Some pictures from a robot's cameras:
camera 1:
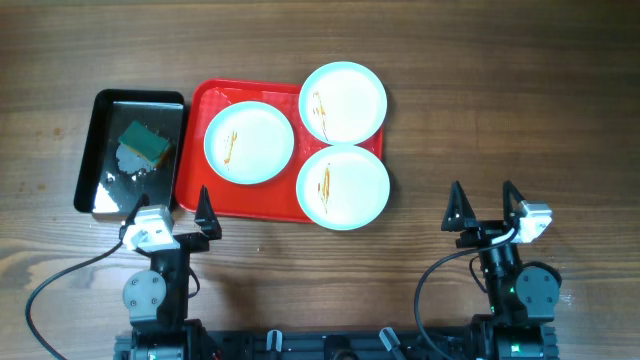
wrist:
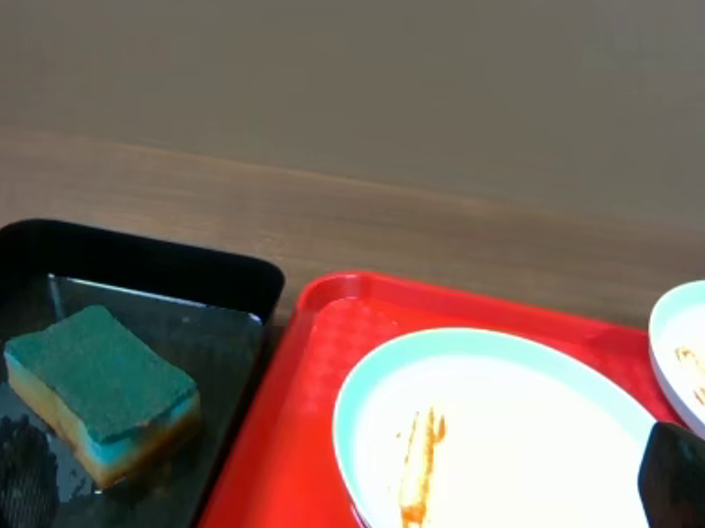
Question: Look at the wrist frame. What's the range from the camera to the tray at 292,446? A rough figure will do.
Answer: 31 centimetres

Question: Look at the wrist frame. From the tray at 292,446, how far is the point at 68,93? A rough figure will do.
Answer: 47 centimetres

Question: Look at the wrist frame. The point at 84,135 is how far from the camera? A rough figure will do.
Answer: 61 centimetres

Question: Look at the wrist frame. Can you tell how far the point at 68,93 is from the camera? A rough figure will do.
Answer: 59 centimetres

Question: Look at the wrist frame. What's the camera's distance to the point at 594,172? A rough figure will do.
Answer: 60 centimetres

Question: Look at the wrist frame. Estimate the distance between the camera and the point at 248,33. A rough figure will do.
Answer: 55 centimetres

